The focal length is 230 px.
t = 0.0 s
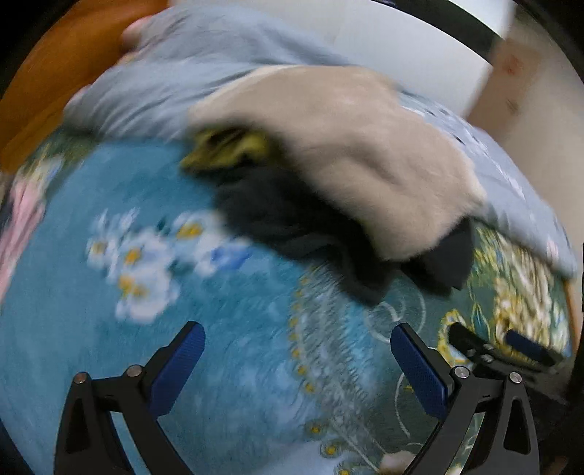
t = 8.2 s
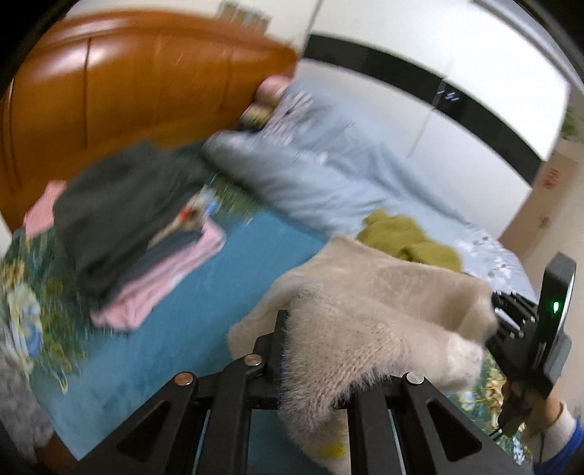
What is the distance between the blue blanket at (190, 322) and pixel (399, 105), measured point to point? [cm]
166.4
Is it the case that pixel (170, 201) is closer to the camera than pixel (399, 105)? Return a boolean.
true
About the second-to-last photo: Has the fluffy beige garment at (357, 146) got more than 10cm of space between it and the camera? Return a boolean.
true
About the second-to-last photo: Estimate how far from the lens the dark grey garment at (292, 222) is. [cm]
21.8
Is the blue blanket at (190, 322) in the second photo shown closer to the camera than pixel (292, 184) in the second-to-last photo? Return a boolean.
false
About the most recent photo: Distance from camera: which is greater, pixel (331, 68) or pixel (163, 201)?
pixel (331, 68)
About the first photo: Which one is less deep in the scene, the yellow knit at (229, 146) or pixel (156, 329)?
pixel (156, 329)
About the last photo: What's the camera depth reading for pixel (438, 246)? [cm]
48.2
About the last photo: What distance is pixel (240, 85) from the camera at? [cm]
85.9
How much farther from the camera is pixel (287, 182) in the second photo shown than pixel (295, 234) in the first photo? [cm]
38.5
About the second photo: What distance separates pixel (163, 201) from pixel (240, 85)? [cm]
93.5
